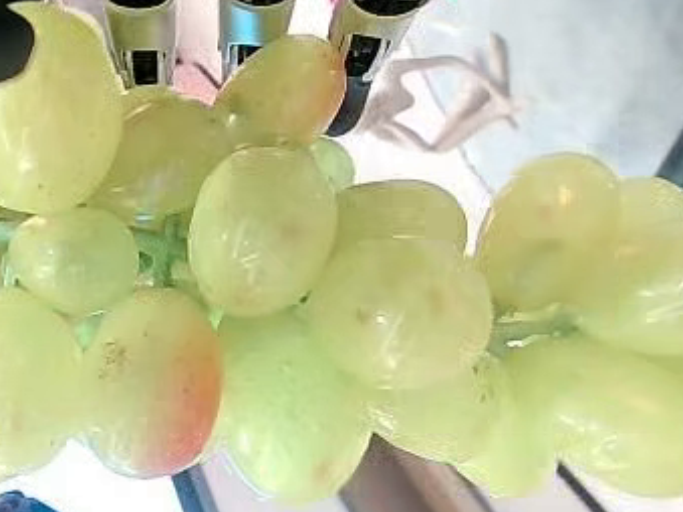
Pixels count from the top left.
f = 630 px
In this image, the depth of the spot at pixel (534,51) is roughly 75.1 cm.
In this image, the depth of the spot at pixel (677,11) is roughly 62.0 cm.
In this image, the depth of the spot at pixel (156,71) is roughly 15.3 cm.
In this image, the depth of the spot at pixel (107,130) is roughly 9.5 cm.
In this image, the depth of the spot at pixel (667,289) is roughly 9.7 cm.
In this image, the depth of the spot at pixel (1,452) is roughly 8.3 cm.
